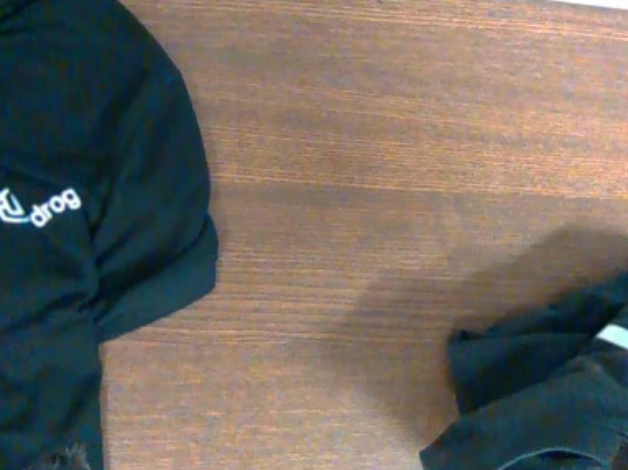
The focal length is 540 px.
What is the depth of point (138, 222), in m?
0.32
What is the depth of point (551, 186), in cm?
39.1
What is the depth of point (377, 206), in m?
0.36
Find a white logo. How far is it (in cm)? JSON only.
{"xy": [64, 201], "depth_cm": 30.8}
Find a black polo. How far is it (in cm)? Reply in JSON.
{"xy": [20, 240], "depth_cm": 30.4}
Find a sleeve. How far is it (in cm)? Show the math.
Pixel: (152, 230)
Edges: (155, 73), (155, 319)
Span in pixels = 319 - 73 = 246 px
Actual span ≈ 15.2 cm
Depth = focal length × actual span / span in pixels = 540 × 15.2 / 246 = 33.4 cm
